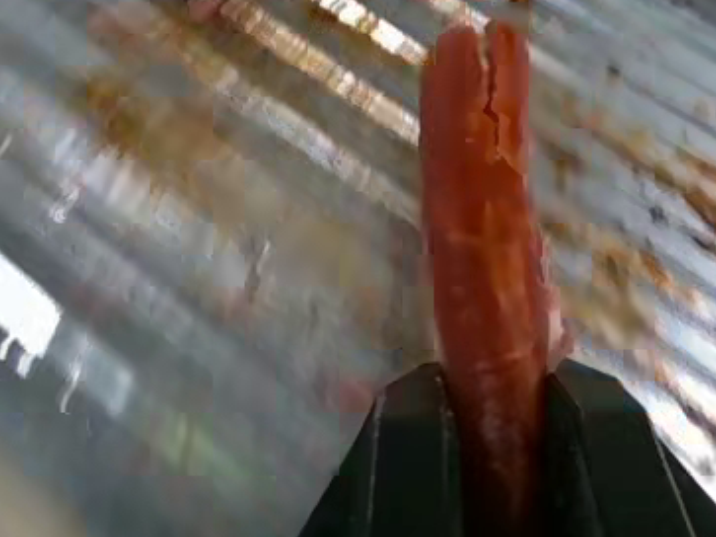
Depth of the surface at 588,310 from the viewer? 12.6 cm
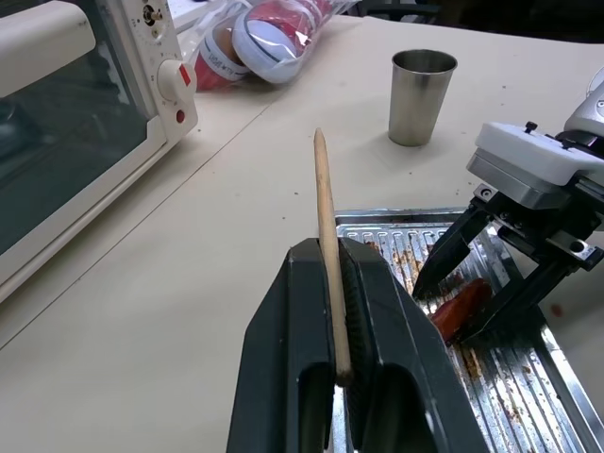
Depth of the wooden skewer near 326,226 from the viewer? 10.1 cm
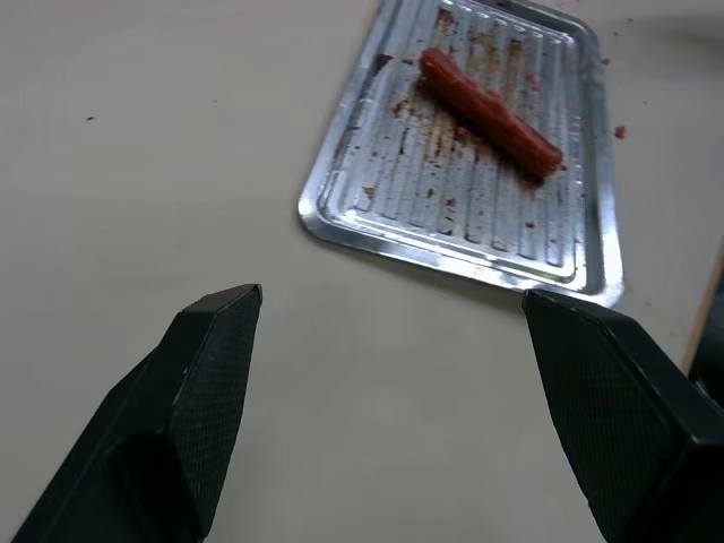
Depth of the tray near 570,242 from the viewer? 20.7 cm
